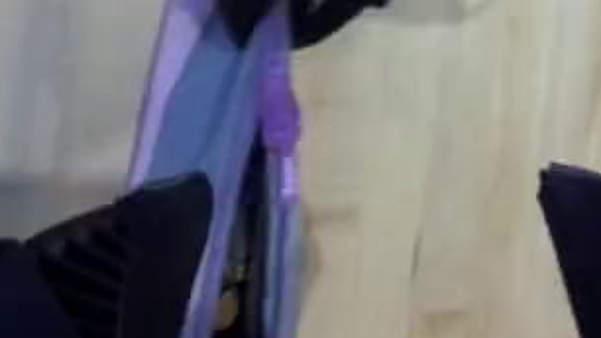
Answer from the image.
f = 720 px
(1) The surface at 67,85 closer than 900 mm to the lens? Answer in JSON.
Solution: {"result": true}
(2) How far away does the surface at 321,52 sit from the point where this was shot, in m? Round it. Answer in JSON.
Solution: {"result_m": 0.44}
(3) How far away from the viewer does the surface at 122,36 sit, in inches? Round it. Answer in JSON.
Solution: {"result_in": 16}
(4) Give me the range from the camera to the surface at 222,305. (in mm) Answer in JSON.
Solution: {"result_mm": 389}
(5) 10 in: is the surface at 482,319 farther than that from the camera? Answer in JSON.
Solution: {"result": true}
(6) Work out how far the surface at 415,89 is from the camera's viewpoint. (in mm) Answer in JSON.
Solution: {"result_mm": 466}
